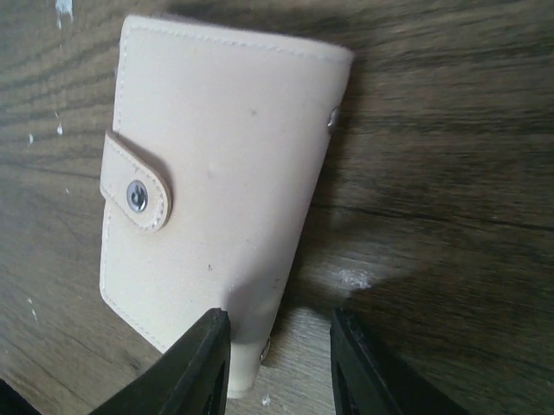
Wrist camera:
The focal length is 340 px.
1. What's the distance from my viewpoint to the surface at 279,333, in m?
0.111 meters
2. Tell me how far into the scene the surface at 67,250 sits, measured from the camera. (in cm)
18.2 centimeters
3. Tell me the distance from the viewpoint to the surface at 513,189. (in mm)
70 millimeters
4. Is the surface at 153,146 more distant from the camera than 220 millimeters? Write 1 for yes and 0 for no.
0
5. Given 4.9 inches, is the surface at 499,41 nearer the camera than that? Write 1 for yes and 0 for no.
1
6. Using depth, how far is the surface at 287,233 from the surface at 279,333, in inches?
1.6 inches
